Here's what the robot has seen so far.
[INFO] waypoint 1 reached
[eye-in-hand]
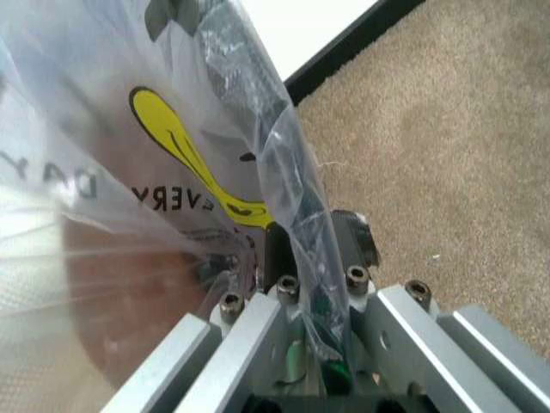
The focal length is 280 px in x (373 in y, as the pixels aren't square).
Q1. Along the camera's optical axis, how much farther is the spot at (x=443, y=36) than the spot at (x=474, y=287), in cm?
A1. ~11.2 centimeters.

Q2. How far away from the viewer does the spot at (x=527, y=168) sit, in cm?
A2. ~33.3 centimeters.

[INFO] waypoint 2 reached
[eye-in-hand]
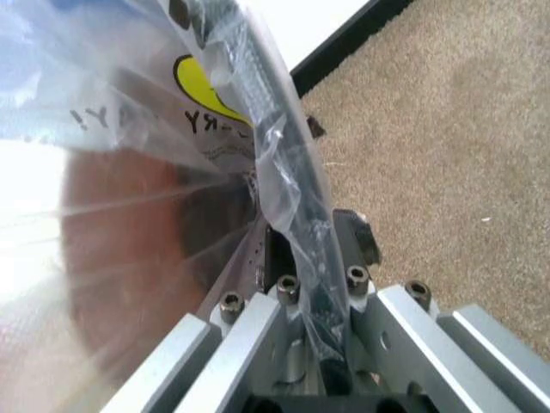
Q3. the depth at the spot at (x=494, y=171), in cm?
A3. ~33.2 centimeters.

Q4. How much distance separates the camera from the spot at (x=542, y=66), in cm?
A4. ~33.6 centimeters.

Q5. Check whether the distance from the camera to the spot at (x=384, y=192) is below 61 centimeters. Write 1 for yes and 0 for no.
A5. 1

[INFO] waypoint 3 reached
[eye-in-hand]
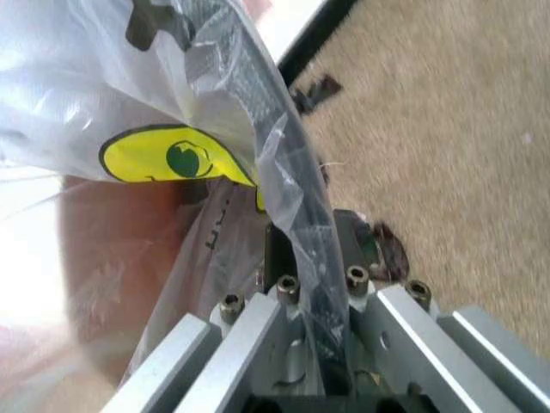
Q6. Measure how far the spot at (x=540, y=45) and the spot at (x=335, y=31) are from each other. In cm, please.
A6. ~27.3 centimeters.

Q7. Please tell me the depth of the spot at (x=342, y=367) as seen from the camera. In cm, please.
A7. ~8.9 centimeters.

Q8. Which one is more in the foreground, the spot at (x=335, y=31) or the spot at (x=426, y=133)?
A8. The spot at (x=426, y=133).

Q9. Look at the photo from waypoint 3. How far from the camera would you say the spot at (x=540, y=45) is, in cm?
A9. ~30.3 centimeters.

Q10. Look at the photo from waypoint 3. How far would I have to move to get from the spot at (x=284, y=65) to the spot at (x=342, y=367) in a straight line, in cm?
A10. ~47.2 centimeters.

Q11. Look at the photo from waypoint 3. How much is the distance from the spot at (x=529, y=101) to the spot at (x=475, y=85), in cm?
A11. ~5.5 centimeters.

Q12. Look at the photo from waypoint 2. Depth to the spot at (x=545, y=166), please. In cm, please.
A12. ~30.7 centimeters.

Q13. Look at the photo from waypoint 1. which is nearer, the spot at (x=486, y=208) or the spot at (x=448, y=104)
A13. The spot at (x=486, y=208).

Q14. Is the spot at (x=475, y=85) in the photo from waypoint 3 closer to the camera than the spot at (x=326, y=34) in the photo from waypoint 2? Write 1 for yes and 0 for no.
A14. 1

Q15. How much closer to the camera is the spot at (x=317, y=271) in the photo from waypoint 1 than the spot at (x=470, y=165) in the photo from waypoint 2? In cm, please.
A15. 25.7 centimeters.

